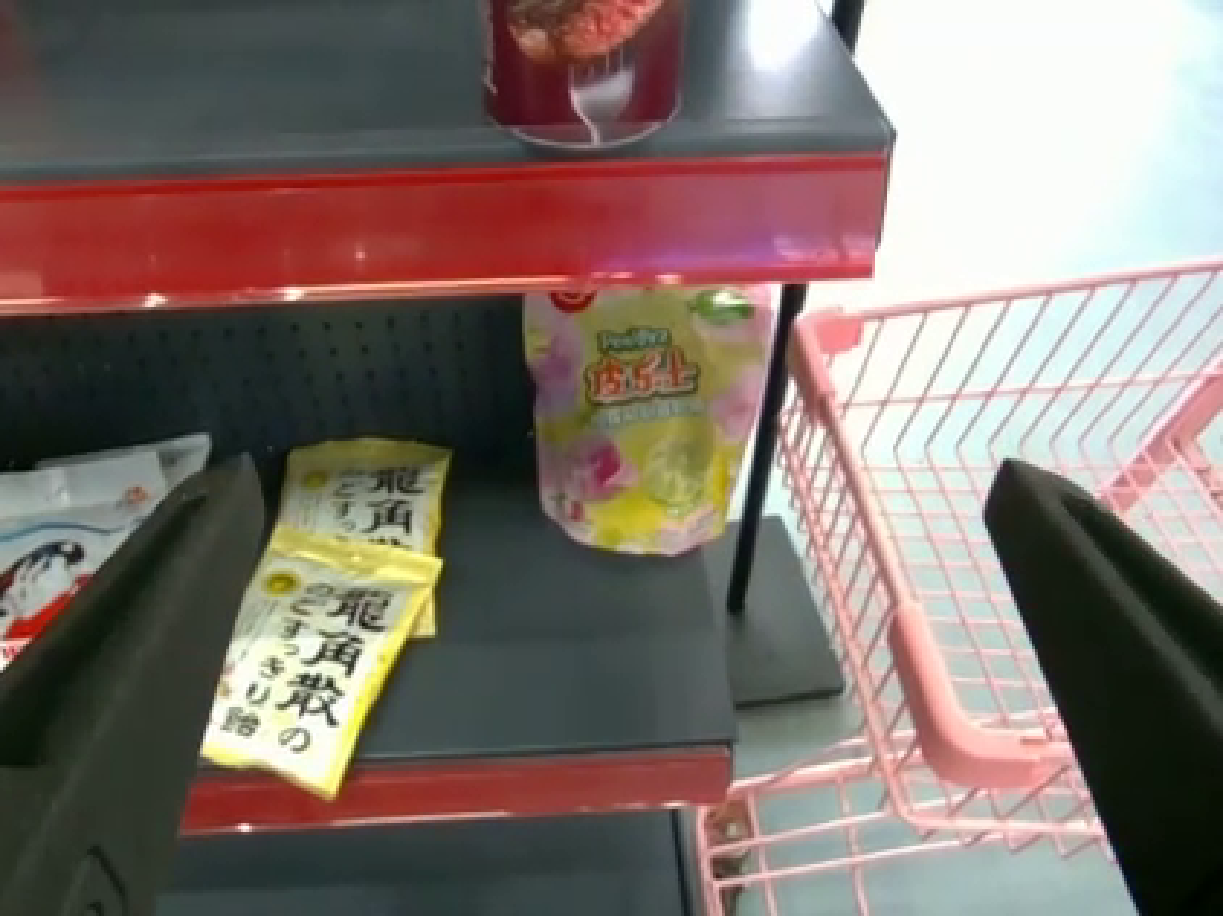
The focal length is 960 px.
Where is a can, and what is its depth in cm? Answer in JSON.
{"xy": [586, 56], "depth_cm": 28.0}
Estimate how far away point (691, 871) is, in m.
0.956
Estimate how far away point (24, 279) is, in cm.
31.3
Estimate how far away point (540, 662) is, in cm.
66.9
